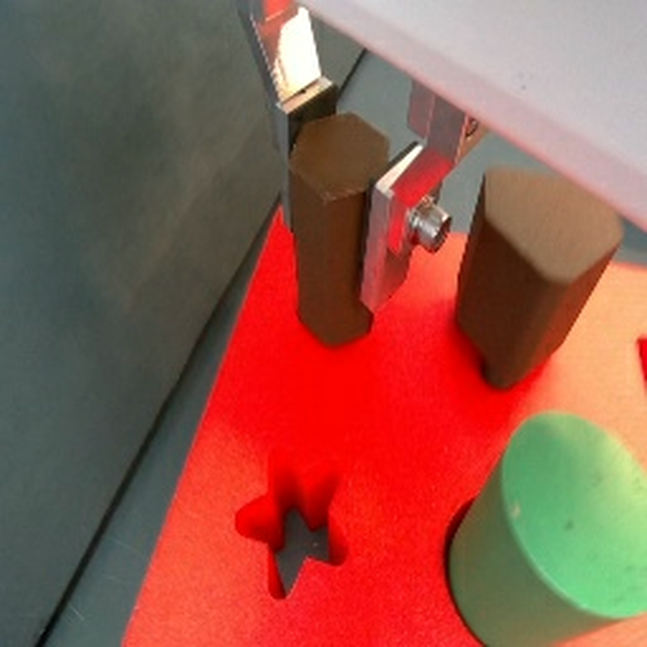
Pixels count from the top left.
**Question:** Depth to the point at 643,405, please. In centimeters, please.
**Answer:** 14.8 centimeters from the camera.

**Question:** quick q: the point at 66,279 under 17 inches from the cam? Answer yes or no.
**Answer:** Yes

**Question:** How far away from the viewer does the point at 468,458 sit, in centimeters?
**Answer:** I'd estimate 14.2 centimeters.

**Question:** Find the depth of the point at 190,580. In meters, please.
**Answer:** Roughly 0.126 meters from the viewpoint.

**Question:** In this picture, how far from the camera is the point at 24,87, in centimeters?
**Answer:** The point at 24,87 sits about 18.1 centimeters away.

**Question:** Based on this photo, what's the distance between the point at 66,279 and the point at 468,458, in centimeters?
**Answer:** Estimated: 18.3 centimeters.

